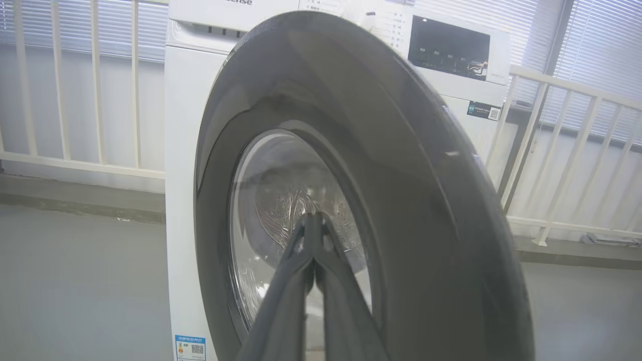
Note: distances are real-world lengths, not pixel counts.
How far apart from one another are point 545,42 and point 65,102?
2171mm

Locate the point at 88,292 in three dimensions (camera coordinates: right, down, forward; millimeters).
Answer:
(-725, 374, 727)

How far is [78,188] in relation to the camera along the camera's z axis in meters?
1.159

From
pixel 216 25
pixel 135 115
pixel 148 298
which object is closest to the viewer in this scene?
pixel 216 25

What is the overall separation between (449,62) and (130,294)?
1048mm

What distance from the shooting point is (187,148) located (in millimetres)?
413

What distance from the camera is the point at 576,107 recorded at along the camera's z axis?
1.091 metres

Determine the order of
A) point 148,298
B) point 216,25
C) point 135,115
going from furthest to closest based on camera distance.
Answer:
1. point 135,115
2. point 148,298
3. point 216,25

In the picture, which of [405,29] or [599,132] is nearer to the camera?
[405,29]

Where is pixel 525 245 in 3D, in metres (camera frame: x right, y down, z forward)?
(0.989, 0.358, 1.172)

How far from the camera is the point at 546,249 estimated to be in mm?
1156

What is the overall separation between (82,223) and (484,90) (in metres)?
1.523

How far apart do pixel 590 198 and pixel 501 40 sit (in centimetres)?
136.7

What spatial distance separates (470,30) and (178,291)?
0.719 metres

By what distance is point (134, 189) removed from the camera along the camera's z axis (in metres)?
1.207

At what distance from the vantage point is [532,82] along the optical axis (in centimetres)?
106.7

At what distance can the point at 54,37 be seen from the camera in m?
0.919

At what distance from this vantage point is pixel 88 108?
1030 mm

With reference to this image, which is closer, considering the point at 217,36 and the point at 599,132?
the point at 217,36

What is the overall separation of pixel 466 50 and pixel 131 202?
4.558ft

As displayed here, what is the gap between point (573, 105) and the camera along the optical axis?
1089 millimetres

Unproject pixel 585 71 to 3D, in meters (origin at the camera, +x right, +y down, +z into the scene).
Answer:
(1.280, -0.491, 1.133)

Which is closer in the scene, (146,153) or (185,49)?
(185,49)
